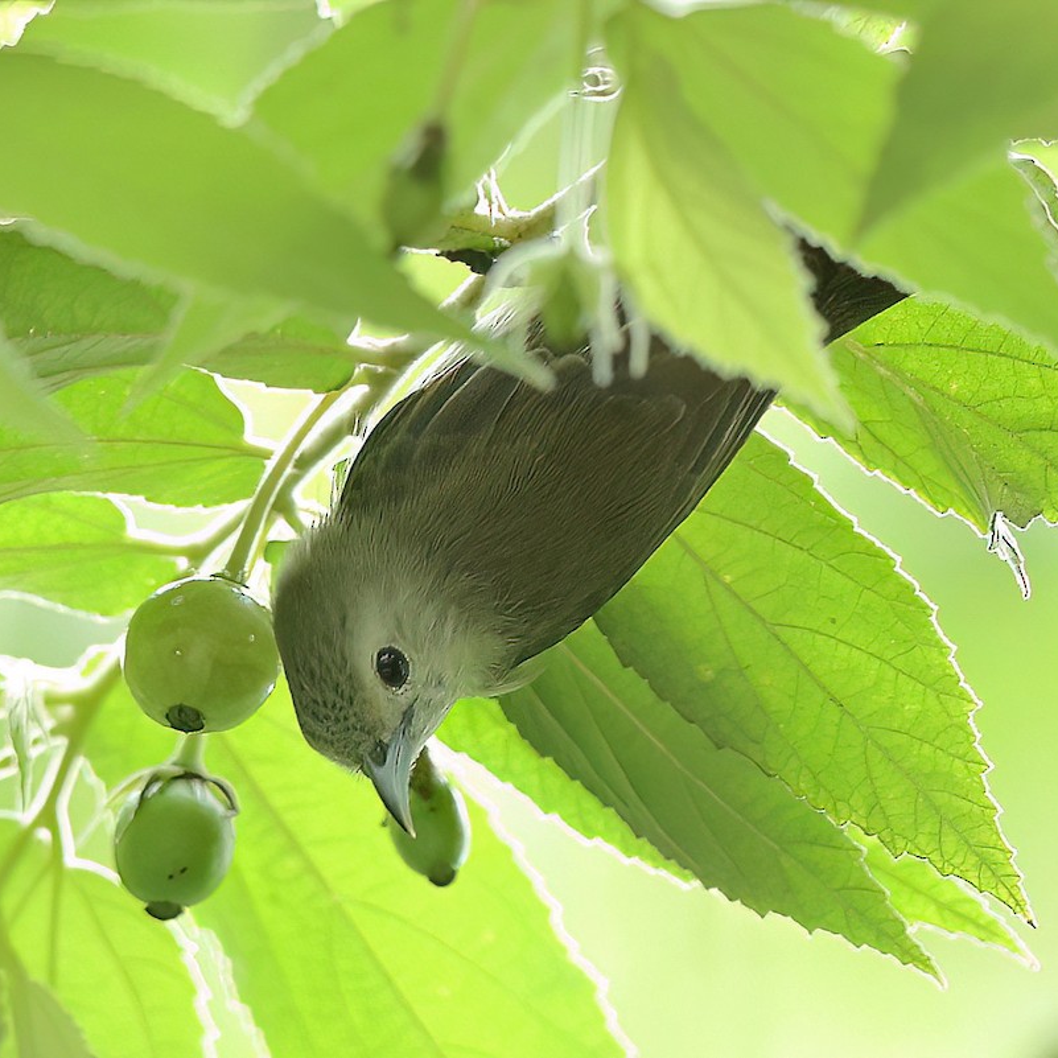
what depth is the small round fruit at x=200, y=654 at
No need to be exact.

The camera is 0.24 m from the small round fruit at x=200, y=654.

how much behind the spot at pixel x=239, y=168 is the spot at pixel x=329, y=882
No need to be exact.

Close to 0.13 m.

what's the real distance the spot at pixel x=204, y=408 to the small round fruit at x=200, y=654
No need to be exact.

approx 0.03 m

